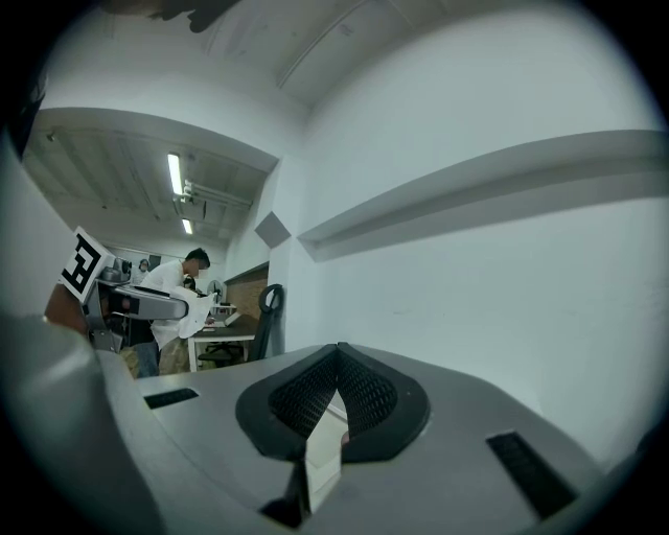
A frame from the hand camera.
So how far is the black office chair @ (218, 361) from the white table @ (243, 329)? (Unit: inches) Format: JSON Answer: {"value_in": 18.0}
